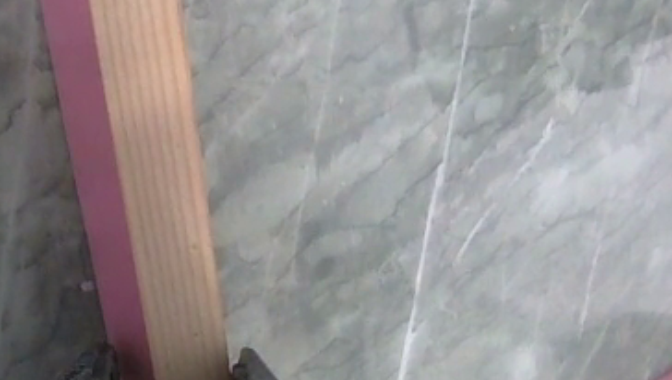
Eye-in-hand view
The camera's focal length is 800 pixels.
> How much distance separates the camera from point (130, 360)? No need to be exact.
About 0.14 m
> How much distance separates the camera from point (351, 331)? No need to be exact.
About 0.19 m
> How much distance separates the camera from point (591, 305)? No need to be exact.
About 0.26 m
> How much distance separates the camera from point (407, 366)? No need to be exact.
About 0.21 m
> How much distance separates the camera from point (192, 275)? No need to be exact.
About 0.14 m
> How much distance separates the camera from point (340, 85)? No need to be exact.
About 0.17 m
